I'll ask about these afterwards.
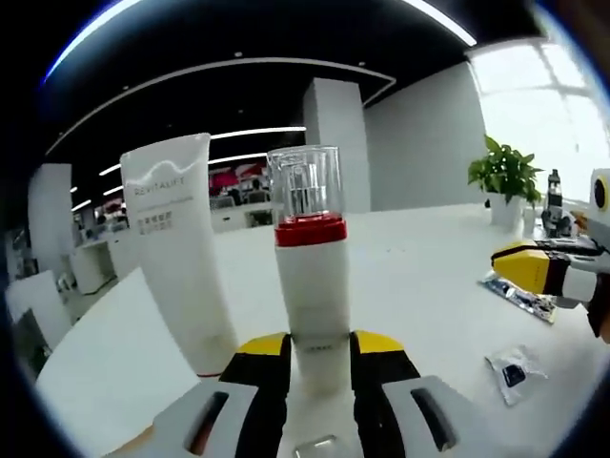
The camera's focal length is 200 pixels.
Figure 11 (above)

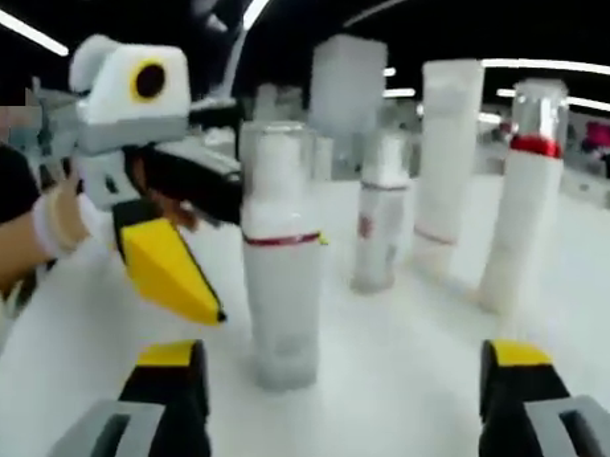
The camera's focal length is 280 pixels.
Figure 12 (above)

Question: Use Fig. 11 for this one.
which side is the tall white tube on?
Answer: left

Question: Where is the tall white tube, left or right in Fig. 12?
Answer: right

